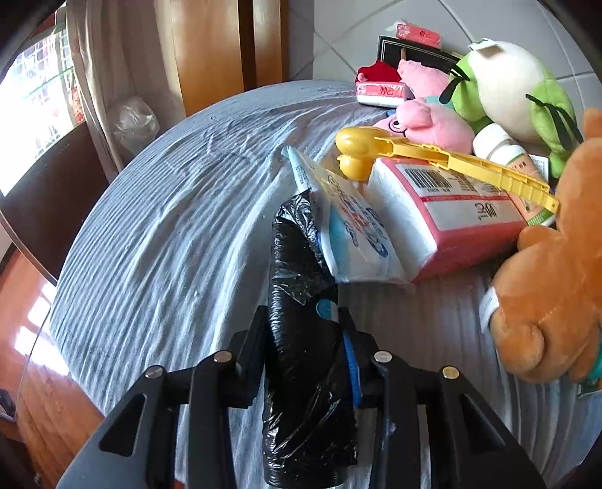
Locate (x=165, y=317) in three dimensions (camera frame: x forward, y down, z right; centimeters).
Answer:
(12.6, 4.2, -8.5)

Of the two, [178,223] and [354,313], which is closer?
[354,313]

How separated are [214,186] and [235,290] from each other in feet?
0.386

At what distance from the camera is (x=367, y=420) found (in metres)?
0.095

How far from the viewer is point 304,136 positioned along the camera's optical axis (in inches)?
10.78

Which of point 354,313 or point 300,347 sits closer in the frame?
point 300,347

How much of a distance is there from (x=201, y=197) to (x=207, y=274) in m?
0.087

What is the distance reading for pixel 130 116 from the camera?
0.728 m

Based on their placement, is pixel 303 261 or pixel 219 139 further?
pixel 219 139

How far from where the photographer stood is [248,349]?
0.081m

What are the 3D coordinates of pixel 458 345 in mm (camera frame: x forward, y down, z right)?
(114, 60, 102)

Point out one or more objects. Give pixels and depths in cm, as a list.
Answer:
- striped cloth (169, 233): 17.0 cm
- crinkly black bag roll (301, 301): 10.3 cm
- wipes packet (350, 233): 12.1 cm

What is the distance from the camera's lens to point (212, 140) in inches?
10.82

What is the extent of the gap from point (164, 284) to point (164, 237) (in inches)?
1.84

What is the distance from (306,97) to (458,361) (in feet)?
1.669

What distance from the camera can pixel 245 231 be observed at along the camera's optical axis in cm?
17.0

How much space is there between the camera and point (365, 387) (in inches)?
2.54

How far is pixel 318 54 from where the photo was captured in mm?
577
